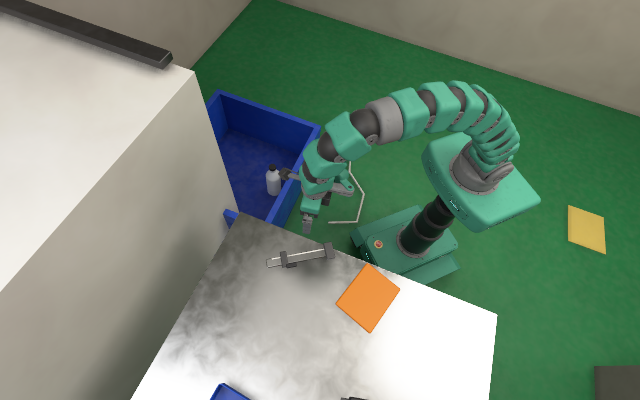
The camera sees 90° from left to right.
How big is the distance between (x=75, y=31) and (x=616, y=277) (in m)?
3.07

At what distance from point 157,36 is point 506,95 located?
2.84 m

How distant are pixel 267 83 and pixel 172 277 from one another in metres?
1.82

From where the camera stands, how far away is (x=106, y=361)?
112.4 cm

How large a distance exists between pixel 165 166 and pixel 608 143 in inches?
131.03

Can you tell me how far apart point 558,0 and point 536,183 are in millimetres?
1370

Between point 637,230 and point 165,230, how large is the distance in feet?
9.93

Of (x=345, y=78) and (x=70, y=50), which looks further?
(x=345, y=78)

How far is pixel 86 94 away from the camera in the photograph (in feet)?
3.01

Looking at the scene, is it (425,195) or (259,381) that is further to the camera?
(425,195)

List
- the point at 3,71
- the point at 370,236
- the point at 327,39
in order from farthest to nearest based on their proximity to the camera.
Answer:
the point at 327,39 → the point at 370,236 → the point at 3,71

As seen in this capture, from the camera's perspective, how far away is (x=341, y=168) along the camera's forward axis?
693 millimetres

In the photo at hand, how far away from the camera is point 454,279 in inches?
77.89

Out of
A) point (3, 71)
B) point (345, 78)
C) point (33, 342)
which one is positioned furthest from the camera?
point (345, 78)

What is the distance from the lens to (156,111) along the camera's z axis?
0.91 meters

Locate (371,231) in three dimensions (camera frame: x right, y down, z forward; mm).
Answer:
(313, 192, 1942)

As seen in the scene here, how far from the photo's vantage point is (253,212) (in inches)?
79.68

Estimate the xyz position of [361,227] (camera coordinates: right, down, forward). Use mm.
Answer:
(254, 168, 1949)

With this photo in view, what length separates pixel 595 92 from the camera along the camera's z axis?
280.3 cm

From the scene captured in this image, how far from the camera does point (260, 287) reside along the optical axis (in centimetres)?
102.6

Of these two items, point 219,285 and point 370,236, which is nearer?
point 219,285

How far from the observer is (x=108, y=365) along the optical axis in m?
1.15

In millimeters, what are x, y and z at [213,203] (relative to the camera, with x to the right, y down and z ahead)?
(-498, 16, 1493)
